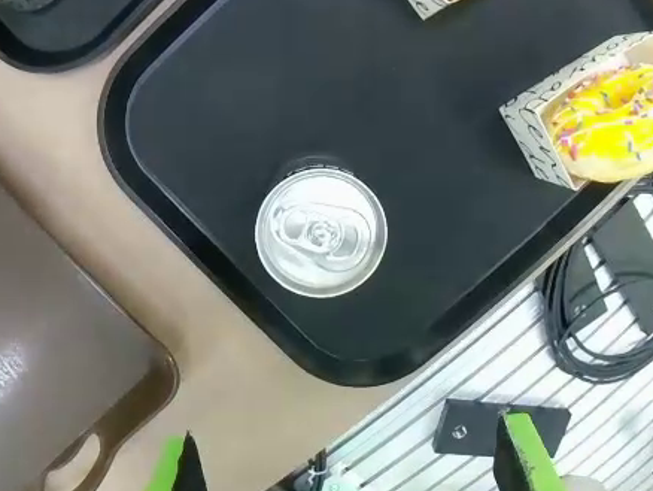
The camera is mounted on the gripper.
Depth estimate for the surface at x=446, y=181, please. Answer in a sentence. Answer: From where the picture was taken, the surface at x=446, y=181 is about 32 cm away.
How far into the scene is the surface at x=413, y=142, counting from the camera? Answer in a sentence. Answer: Seen from the camera, the surface at x=413, y=142 lies at a depth of 32 cm.
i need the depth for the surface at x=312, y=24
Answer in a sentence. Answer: From where the picture was taken, the surface at x=312, y=24 is about 29 cm away.
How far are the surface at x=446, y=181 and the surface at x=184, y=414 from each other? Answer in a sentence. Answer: The surface at x=446, y=181 and the surface at x=184, y=414 are 23 cm apart.
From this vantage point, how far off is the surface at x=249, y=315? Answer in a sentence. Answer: The surface at x=249, y=315 sits 32 cm from the camera.
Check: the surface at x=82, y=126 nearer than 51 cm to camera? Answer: Yep
